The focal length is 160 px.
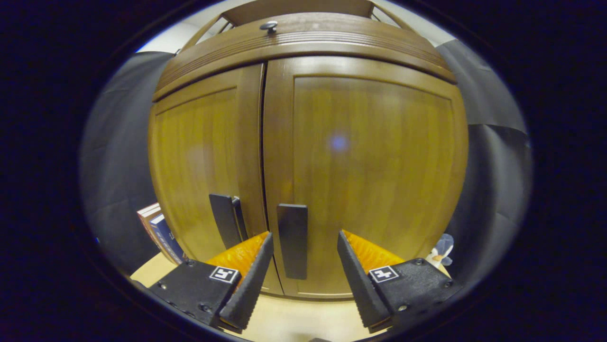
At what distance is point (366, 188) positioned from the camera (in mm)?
157

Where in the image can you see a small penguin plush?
(440, 249)

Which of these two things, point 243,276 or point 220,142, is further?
point 220,142

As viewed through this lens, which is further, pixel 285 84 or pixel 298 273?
pixel 298 273

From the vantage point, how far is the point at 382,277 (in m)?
0.063

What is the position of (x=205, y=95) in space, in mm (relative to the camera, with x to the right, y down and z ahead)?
(-139, -126, 148)

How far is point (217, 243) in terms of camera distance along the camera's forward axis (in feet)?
0.729

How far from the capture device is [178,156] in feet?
0.590

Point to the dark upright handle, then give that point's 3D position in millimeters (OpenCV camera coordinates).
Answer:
(293, 246), at (-15, 105, 178)

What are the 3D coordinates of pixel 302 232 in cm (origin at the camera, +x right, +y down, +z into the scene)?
(-0.2, 7.7, 16.9)

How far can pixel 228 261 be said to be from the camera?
0.288ft

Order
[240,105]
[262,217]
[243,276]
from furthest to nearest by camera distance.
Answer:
[262,217], [240,105], [243,276]

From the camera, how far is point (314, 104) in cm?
13.9

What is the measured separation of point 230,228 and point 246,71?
0.220 metres

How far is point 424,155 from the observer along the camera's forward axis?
13.6 cm

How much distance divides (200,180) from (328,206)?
0.608ft

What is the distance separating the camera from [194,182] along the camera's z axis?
18.9 cm

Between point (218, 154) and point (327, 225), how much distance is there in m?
0.171

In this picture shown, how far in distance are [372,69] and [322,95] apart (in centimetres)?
7.3
